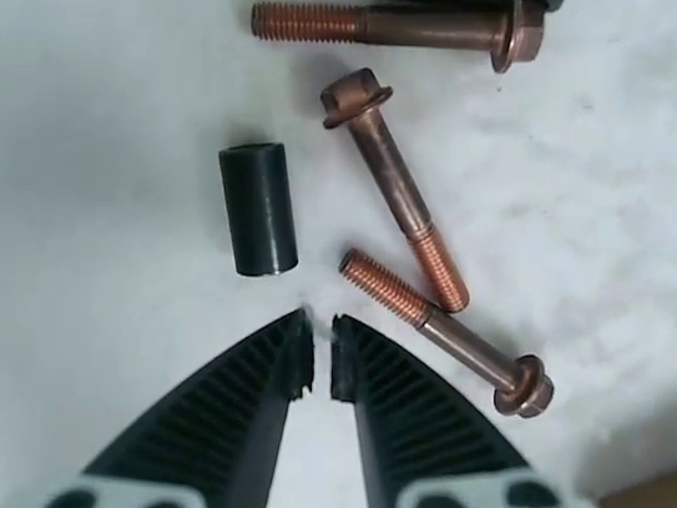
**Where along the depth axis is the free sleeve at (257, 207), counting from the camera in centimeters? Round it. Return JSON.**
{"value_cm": 15}

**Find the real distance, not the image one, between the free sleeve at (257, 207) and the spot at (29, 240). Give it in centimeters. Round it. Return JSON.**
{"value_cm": 7}

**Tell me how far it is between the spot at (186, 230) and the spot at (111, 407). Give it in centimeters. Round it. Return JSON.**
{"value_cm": 6}

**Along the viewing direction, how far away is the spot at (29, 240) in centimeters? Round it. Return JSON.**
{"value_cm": 16}

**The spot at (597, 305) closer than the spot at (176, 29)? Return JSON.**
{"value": false}

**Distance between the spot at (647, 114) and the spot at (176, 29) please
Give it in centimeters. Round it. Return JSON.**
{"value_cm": 13}

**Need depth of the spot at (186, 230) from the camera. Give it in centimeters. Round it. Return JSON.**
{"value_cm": 16}

